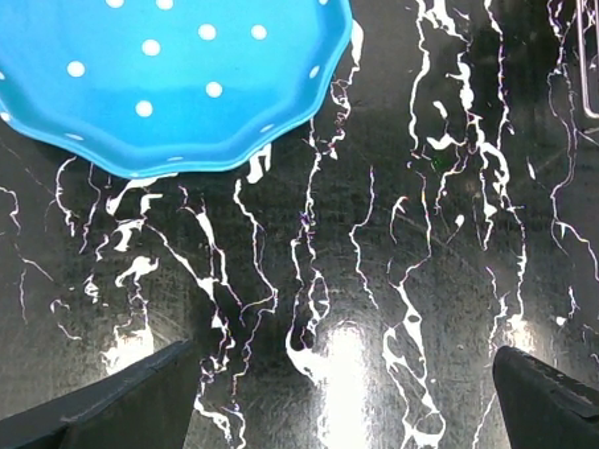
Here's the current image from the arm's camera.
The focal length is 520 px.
Sideways distance, fingertips to the blue plate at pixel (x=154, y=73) in cm?
left by 10.1
Along the gripper's pointing direction, would the blue plate lie beyond a 10cm advance?
Yep.
